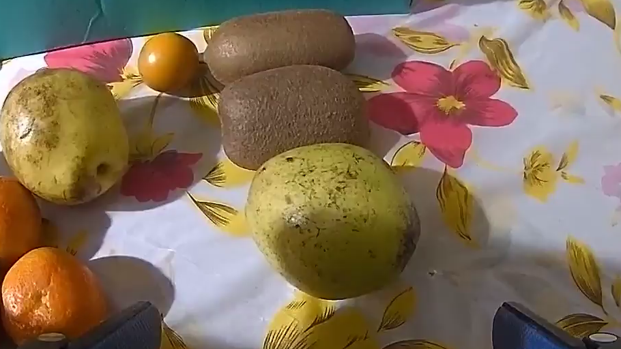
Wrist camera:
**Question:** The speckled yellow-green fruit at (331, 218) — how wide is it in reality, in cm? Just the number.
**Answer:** 5.4

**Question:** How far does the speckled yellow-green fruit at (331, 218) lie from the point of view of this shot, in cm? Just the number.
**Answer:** 16.8

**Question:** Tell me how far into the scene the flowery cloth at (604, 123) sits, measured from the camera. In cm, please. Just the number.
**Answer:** 26.4

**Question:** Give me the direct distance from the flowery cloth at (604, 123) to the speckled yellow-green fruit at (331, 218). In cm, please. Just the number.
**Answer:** 19.2

